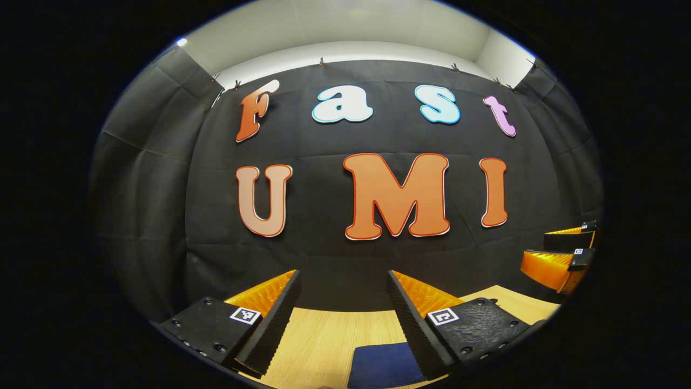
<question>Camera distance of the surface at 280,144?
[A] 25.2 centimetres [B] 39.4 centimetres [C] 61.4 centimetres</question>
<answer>[C] 61.4 centimetres</answer>
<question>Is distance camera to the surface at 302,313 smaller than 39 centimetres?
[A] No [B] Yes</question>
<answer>[A] No</answer>
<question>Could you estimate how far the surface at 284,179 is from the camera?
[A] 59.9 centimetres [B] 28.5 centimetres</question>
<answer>[A] 59.9 centimetres</answer>
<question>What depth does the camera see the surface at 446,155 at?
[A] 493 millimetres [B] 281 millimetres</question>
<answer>[A] 493 millimetres</answer>
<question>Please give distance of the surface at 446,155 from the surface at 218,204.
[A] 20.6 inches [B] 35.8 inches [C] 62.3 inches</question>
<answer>[B] 35.8 inches</answer>
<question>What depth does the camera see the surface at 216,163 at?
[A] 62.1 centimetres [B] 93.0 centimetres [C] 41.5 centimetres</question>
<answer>[A] 62.1 centimetres</answer>
